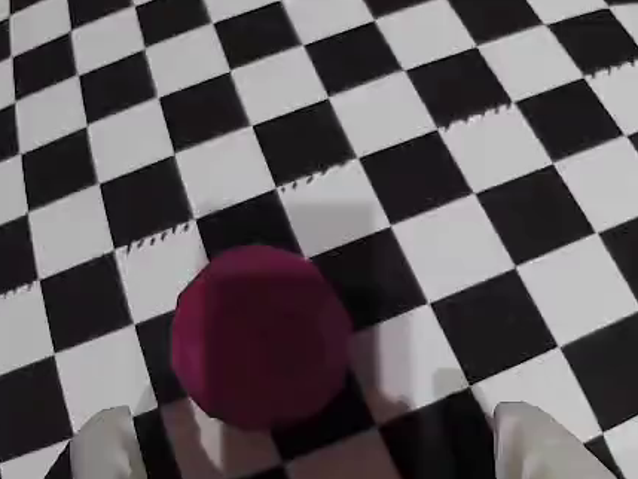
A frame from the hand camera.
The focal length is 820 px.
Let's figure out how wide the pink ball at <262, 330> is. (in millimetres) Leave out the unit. 32
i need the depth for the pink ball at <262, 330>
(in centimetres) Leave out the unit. 13.6
